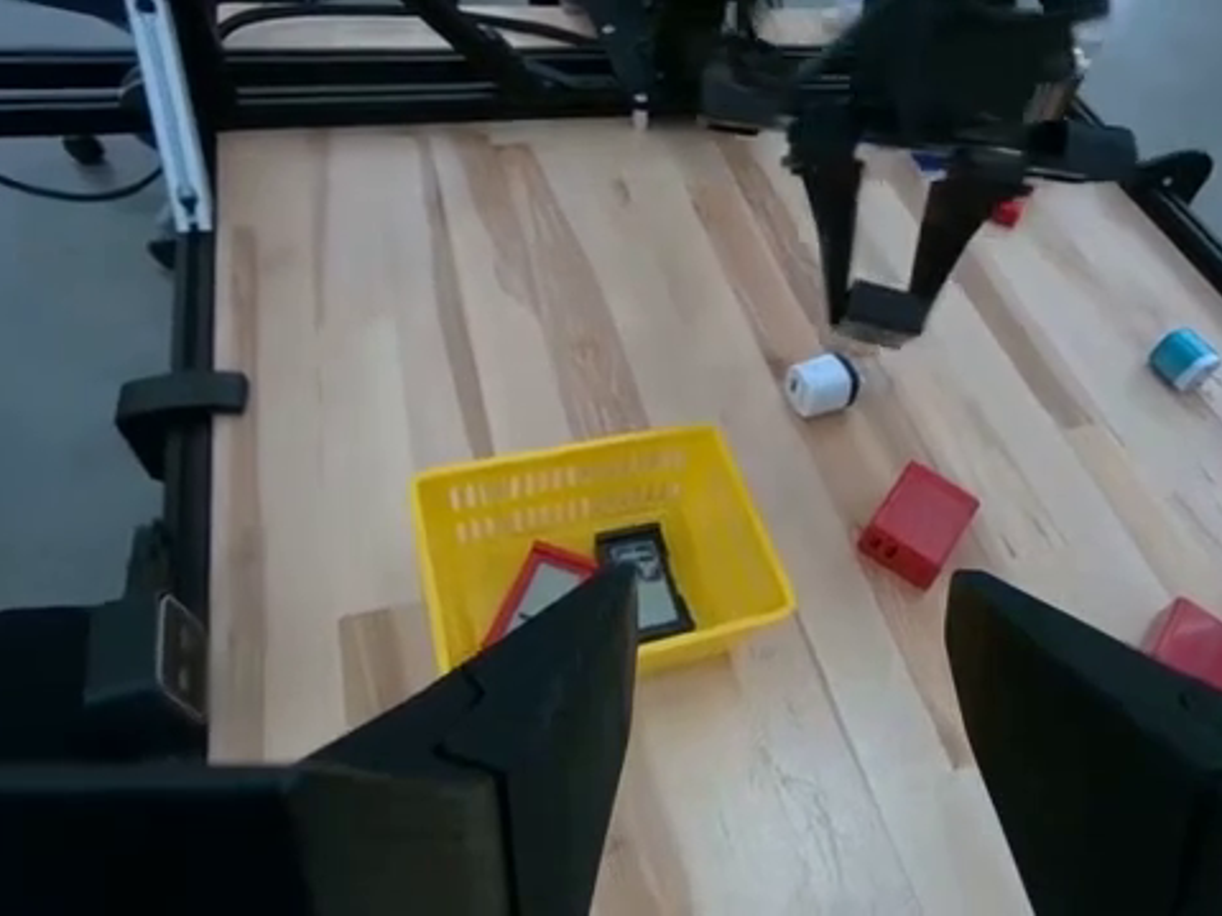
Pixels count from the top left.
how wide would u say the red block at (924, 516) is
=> Approx. 4.3 cm.
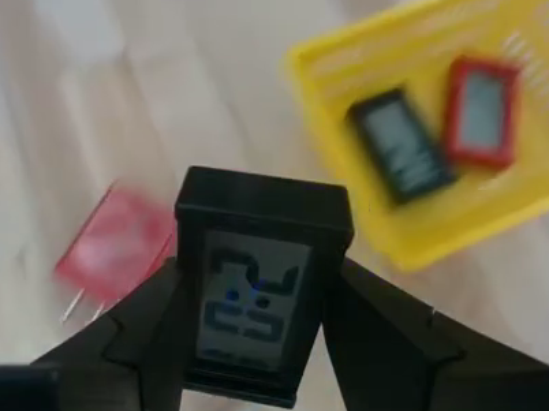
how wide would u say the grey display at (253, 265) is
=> Approx. 2.0 cm.
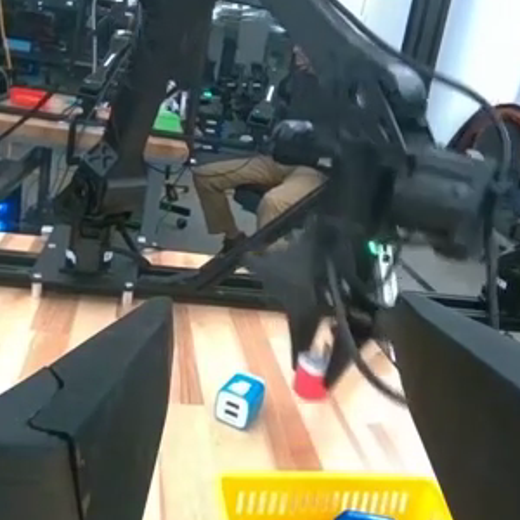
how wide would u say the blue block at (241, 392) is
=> Approx. 3.8 cm.
